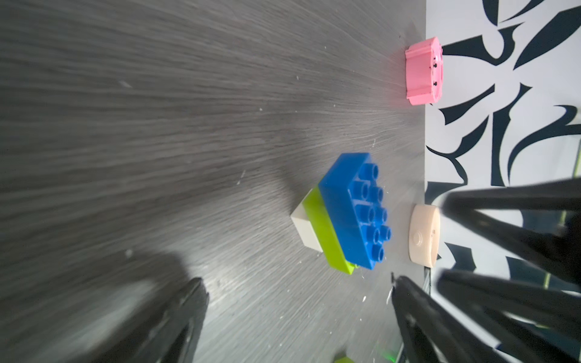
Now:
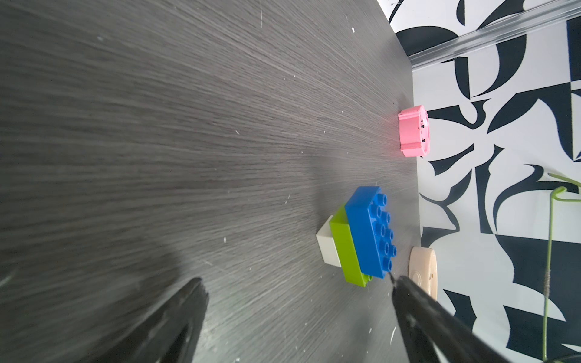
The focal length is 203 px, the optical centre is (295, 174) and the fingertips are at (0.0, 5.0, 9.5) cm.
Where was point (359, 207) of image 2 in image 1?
[338, 185]
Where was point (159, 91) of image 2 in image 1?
out of view
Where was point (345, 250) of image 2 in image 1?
[325, 236]
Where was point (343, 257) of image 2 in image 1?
[324, 243]
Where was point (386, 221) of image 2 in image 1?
[376, 199]
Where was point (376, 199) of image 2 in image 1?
[363, 172]
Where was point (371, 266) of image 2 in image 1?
[357, 255]
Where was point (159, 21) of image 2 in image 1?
out of view
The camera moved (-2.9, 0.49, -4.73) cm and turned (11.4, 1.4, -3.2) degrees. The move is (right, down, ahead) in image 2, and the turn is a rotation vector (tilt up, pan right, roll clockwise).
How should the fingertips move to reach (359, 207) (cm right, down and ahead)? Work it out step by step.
Same point in image 1: (338, 185)
Lens distortion: small
Corrected for the turn = (338, 185) rotated by (-11.4, -1.4, 3.2) degrees = (332, 229)
Shift in x = 332 − 359 = -27 px
Pixels from centre = 332 − 295 = 37 px
Depth = (focal length × move right − pixels from centre × move ahead) / shift = (203 × (-2.9) − 37 × (-4.73)) / (-27) = (-588.7 − (-175.01)) / (-27) = -413.69 / (-27) = 15.3 cm
Right of the camera ≈ 4.8 cm
Down from the camera ≈ 2.3 cm
Offset = (right, down, depth) − fingertips = (4.8, 2.3, 15.3) − (0.0, 5.0, 9.5) = (4.8, -2.7, 5.8) cm
Would the fingertips close on that exact spot? no
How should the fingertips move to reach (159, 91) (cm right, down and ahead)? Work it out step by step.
Same point in image 1: out of view, so can't triangulate
Estimated depth ≈ 9.8 cm
Right of the camera ≈ -6.6 cm
Down from the camera ≈ -3.8 cm
Offset = (right, down, depth) − fingertips = (-6.6, -3.8, 9.8) − (0.0, 5.0, 9.5) = (-6.6, -8.8, 0.3) cm
Would the fingertips close on that exact spot? no
